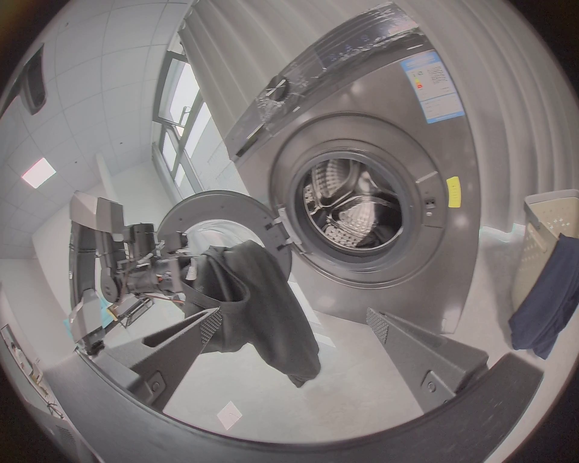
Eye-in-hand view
How much larger is the depth of the surface at (x=384, y=236) than that of the surface at (x=412, y=110), in cm? Format: JSON
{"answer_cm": 26.6}
What's the z-distance of the surface at (x=324, y=276) from the camera, in cm? Format: JSON
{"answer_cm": 50.9}
Report the point-to-point distance between the surface at (x=384, y=236) and the surface at (x=411, y=190). [cm] Format: JSON
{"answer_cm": 22.3}
The surface at (x=240, y=237) — depth, in cm? Format: JSON
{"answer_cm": 42.0}
Estimate the real-world distance between the surface at (x=324, y=276) and the surface at (x=175, y=114). [cm] Format: JSON
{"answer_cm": 324.5}
Tell me how far into the scene the surface at (x=175, y=114) sits, measured from the camera. [cm] Format: JSON
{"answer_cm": 186.6}
Quick one: depth of the surface at (x=157, y=168), in cm? Format: JSON
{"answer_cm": 281.8}
Between the surface at (x=157, y=168) and the surface at (x=412, y=110), how far is it, in cm? Format: JSON
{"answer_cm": 442.0}
